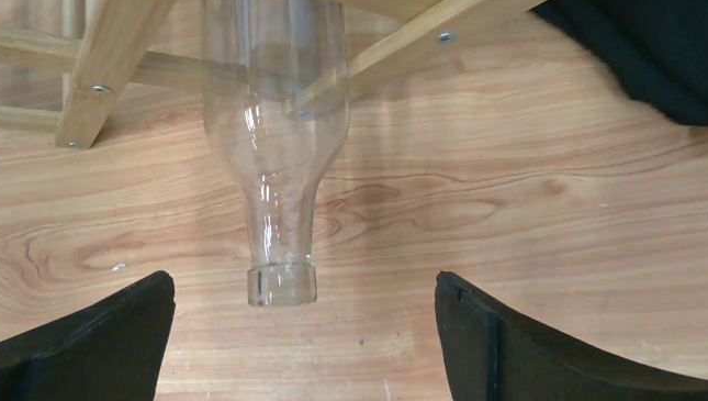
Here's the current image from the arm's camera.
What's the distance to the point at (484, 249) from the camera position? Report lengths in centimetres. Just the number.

25.4

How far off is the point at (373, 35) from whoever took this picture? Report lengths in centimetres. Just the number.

27.7

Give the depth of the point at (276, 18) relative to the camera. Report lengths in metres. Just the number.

0.188

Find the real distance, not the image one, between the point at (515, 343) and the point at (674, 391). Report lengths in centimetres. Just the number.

4.0

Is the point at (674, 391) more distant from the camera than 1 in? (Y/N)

Y

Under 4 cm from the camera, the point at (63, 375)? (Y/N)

N

